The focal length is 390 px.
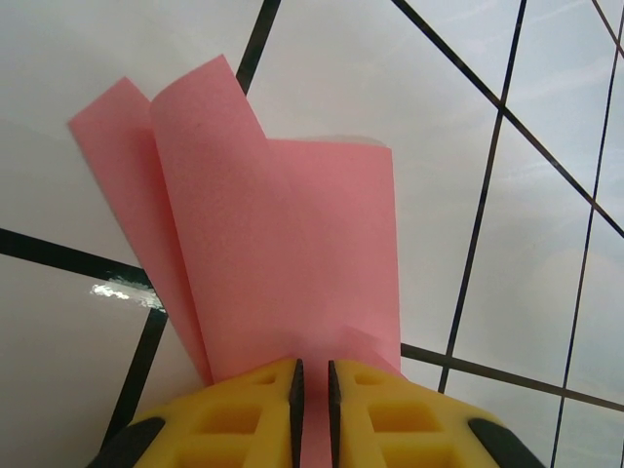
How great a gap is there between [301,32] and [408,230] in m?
0.064

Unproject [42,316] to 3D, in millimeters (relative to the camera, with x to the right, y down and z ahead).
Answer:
(-47, 14, 67)

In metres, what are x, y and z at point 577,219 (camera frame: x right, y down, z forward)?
(0.136, -0.008, 0.194)

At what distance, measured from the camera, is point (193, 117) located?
78mm

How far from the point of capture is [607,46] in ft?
0.704

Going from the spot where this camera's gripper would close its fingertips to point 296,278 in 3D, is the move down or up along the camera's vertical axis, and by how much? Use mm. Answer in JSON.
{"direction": "up", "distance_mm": 24}

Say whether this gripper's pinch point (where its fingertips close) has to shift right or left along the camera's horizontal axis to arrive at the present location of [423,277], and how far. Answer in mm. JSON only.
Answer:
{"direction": "right", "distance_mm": 35}

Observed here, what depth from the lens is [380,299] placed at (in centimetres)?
11.2

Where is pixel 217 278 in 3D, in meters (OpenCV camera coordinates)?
(-0.020, 0.009, 0.083)

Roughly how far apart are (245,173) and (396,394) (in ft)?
0.179

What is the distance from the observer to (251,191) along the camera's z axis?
0.282 feet

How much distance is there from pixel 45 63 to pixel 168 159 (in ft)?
0.083

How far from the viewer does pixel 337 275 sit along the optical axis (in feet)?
0.340

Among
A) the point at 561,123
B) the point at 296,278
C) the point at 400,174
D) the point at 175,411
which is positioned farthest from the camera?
the point at 561,123

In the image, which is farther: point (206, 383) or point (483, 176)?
point (483, 176)

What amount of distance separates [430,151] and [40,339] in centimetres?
11.5

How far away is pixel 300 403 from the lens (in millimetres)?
84

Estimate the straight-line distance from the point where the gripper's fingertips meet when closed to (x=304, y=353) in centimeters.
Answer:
0.6

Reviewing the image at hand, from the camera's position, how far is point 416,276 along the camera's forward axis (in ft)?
0.404

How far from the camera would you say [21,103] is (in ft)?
0.212

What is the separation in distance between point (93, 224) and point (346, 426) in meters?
0.057

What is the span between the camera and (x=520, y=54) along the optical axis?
0.523ft

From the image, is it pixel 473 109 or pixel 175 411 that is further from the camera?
pixel 473 109

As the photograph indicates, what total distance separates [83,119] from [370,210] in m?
0.072

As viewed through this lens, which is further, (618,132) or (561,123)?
(618,132)

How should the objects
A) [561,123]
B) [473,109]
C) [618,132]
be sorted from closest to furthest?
[473,109] < [561,123] < [618,132]

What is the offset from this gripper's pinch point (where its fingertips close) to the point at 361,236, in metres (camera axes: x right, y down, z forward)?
(0.013, -0.034, 0.014)
